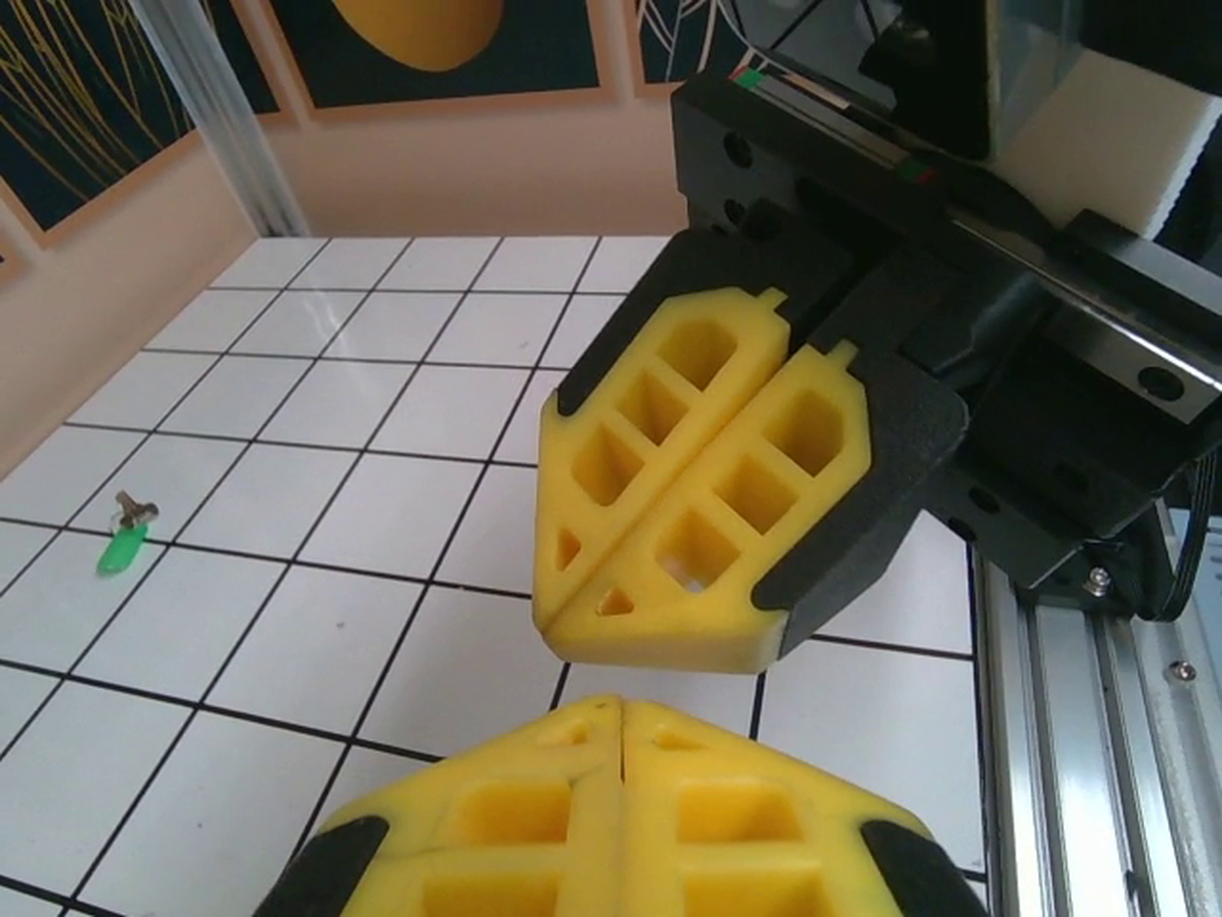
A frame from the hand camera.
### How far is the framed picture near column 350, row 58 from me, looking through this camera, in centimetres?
roughly 72.1 cm

